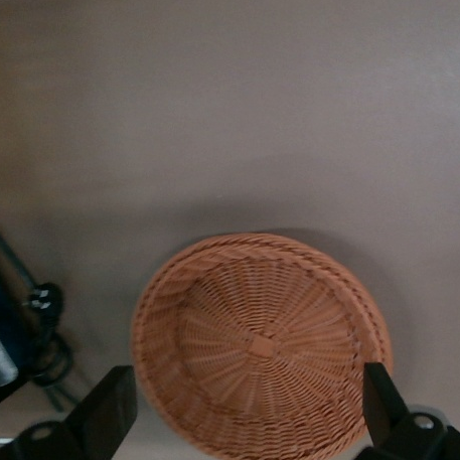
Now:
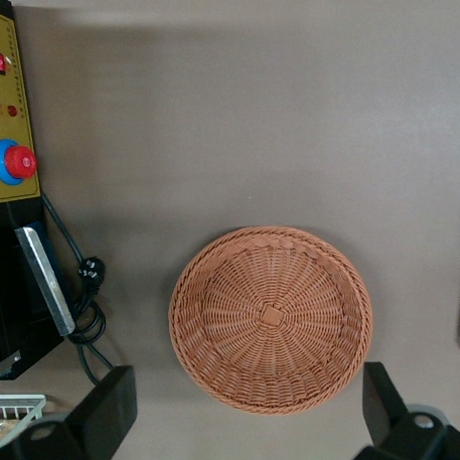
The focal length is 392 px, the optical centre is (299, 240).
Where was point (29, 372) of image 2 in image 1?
[2, 415]
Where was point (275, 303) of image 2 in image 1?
[264, 330]
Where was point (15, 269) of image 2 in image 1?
out of view
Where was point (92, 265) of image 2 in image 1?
[43, 293]
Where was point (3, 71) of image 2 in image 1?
out of view
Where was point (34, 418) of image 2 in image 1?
out of view
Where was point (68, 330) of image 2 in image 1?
[6, 377]
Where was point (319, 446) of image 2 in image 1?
out of view
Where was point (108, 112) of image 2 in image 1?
[36, 104]
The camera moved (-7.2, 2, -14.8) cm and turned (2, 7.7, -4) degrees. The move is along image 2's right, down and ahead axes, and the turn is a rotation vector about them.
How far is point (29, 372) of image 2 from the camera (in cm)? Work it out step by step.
Same point in image 1: (2, 415)
Lens distortion: small
Corrected for the turn = (2, 415) rotated by (-2, -7.7, 4) degrees = (-112, 429)
Shift in x = -112 - 29 = -141 px
Pixels from centre = -112 - 299 = -411 px
Depth = (focal length * move right - pixels from centre * move ahead) / shift = (392 * (-7.2) - (-411) * (-14.8)) / (-141) = (-2822.4 - 6082.8) / (-141) = -8905.2 / (-141) = 63.2 cm
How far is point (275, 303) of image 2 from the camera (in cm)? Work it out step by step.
Same point in image 1: (264, 330)
Lens distortion: small
Corrected for the turn = (264, 330) rotated by (-2, -7.7, 4) degrees = (202, 342)
Shift in x = 202 - 275 = -73 px
Pixels from centre = 202 - 299 = -97 px
Depth = (focal length * move right - pixels from centre * move ahead) / shift = (392 * (-7.2) - (-97) * (-14.8)) / (-73) = (-2822.4 - 1435.6) / (-73) = -4258 / (-73) = 58.3 cm
